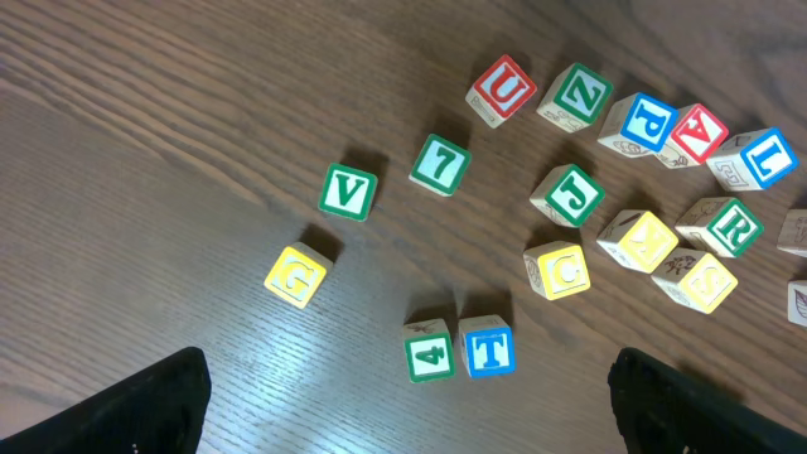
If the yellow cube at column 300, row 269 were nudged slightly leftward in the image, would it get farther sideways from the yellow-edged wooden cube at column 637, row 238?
Yes
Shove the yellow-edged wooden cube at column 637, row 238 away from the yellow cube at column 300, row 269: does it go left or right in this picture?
Right
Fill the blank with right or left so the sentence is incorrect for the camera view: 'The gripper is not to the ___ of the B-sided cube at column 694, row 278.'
Left
